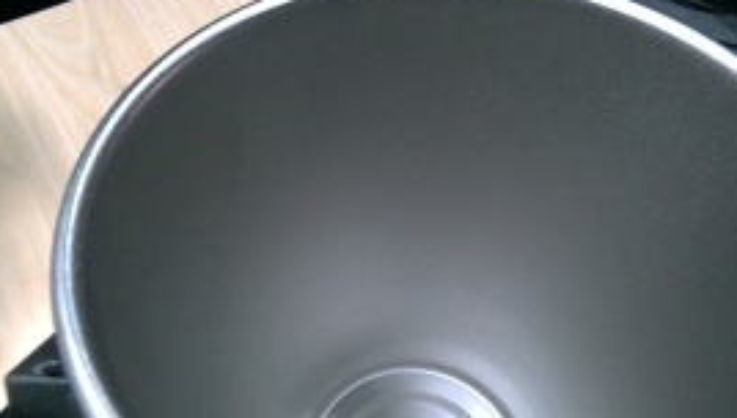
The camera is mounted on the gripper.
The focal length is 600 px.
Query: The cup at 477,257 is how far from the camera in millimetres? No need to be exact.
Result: 113 mm
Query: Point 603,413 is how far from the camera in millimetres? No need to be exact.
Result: 93 mm
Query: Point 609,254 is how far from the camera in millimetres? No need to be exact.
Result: 87 mm
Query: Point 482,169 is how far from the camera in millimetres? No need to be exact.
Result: 96 mm
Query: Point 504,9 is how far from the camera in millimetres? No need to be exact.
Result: 78 mm
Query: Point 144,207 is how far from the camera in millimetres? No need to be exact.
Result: 66 mm
